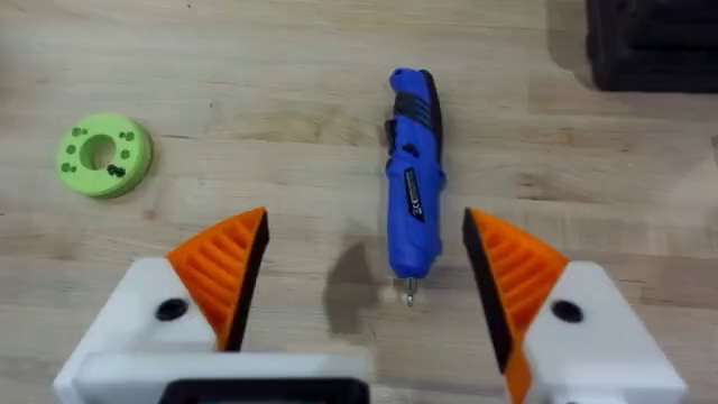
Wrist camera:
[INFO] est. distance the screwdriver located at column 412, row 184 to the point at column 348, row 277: 11.0 cm
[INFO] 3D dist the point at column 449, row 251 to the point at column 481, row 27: 25.2 cm
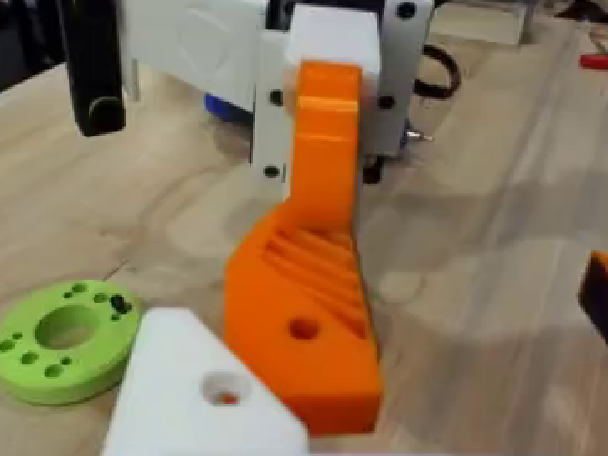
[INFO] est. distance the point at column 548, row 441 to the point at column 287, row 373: 25.4 cm
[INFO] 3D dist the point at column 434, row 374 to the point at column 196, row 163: 30.3 cm
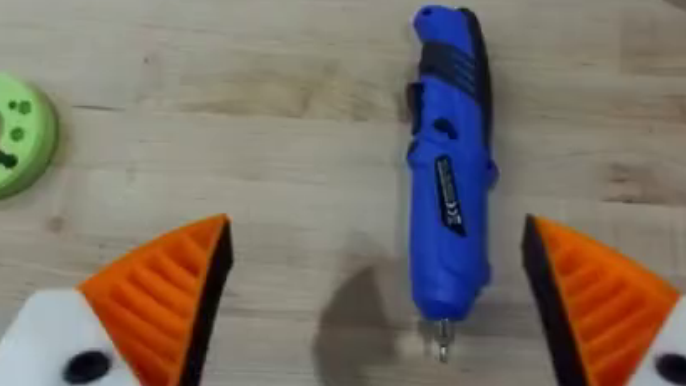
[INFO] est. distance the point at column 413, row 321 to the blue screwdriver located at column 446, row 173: 9.9 cm
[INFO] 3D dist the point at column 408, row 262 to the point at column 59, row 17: 31.5 cm
